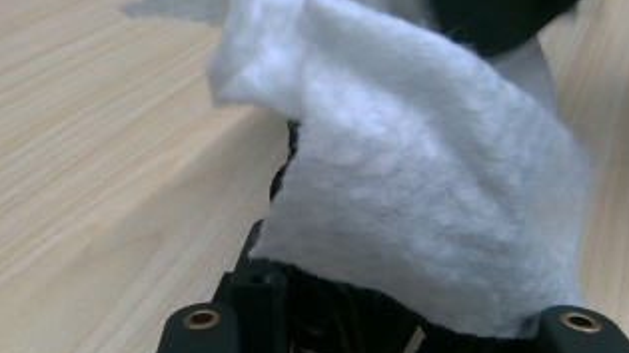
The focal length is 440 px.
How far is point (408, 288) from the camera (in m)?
0.068
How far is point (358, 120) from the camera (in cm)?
6.0
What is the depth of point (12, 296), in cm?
13.5
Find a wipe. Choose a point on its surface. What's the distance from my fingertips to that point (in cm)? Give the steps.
Where the fingertips would meet: pixel (362, 248), depth ≈ 11.4 cm
Wipe: pixel (426, 212), depth ≈ 6.1 cm
Forward = object depth - fingertip depth = 6.1 - 11.4 = -5.3 cm
Right of the fingertips ≈ 0.5 cm
Down from the fingertips ≈ -0.8 cm
Straight-line distance = sqrt(forward^2 + right^2 + down^2) = sqrt((-5.3)^2 + 0.5^2 + (-0.8)^2) = 5.4 cm
